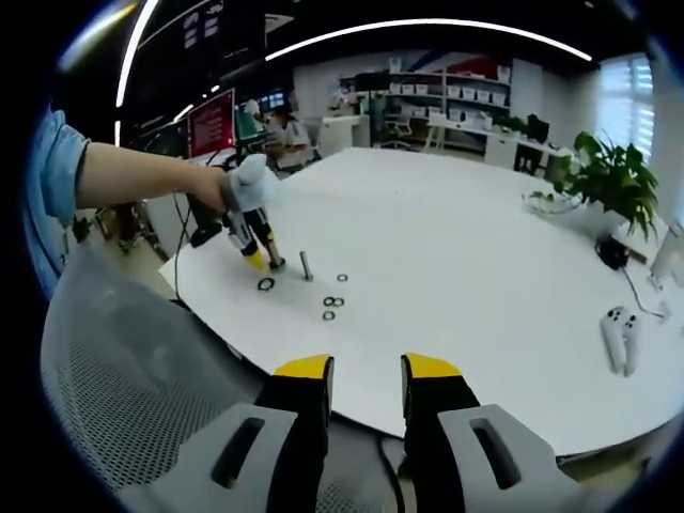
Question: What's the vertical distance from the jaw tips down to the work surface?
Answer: 6.2 in.

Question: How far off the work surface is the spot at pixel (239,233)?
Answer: 4.6 in.

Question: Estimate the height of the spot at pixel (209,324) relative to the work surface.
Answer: 0.0 in.

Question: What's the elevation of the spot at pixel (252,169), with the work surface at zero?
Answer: 8.5 in.

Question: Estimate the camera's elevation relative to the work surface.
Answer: 11.1 in.

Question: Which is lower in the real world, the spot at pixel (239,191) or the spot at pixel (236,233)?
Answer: The spot at pixel (236,233).

